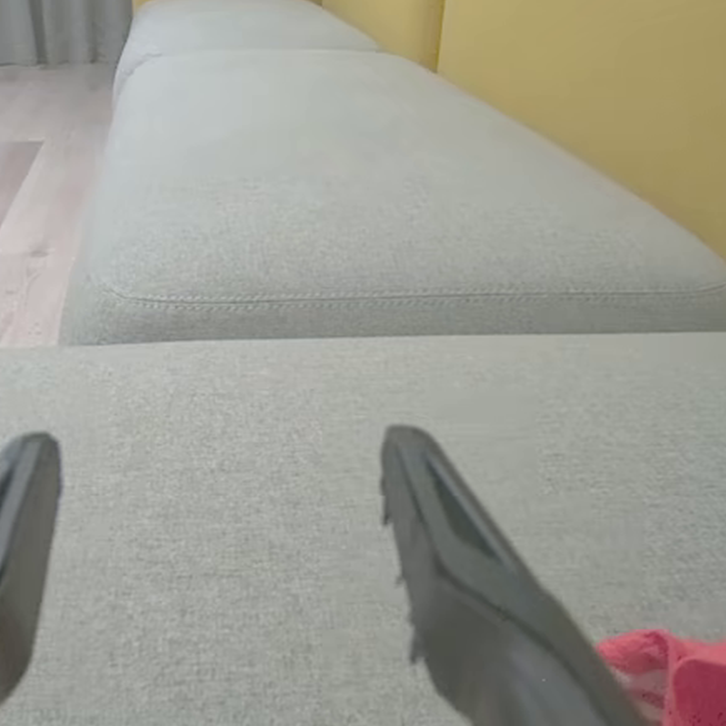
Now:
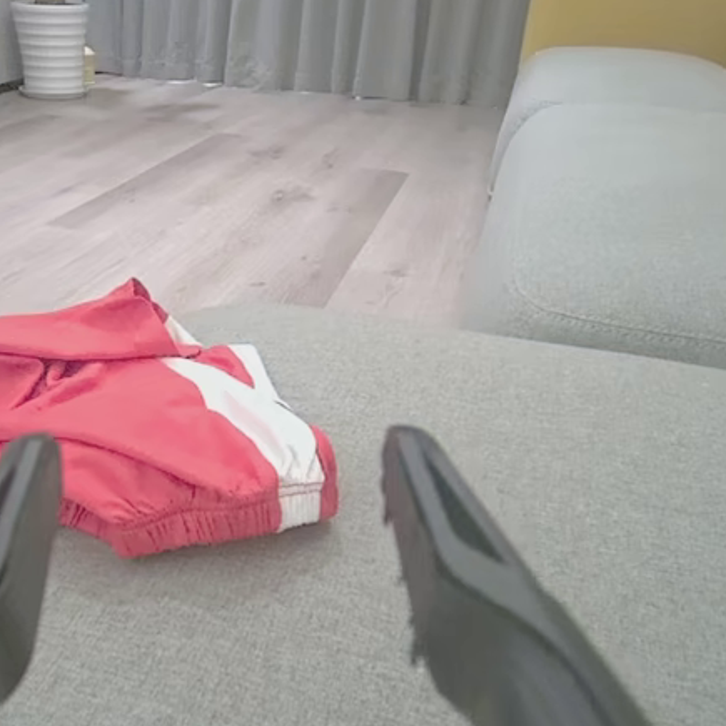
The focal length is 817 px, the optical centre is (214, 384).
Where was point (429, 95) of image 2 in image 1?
[58, 56]
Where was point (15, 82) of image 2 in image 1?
out of view
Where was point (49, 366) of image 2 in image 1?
out of view
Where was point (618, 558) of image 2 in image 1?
[127, 678]
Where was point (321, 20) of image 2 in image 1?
out of view
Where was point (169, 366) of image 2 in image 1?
out of view
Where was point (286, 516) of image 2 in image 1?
out of view
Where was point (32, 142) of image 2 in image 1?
out of view
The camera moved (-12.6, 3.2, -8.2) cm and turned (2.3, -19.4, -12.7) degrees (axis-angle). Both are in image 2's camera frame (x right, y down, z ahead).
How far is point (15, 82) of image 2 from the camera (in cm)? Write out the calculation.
Same point in image 1: out of view, so can't triangulate
Estimated depth ≈ 356.4 cm
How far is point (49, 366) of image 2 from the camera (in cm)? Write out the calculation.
Same point in image 1: out of view, so can't triangulate
Estimated depth ≈ 41.9 cm
